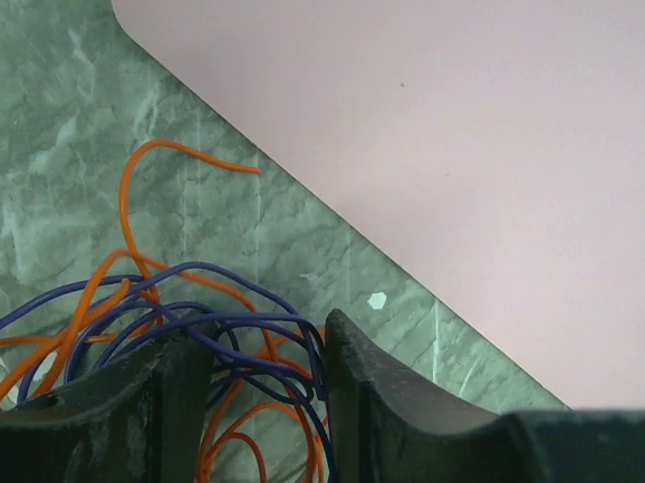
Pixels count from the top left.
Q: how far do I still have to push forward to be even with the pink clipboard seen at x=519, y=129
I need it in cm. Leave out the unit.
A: 8.8
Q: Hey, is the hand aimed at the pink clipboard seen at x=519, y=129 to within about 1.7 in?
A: no
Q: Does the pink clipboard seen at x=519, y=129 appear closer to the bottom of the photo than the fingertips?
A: no
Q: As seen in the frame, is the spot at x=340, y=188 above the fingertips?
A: yes
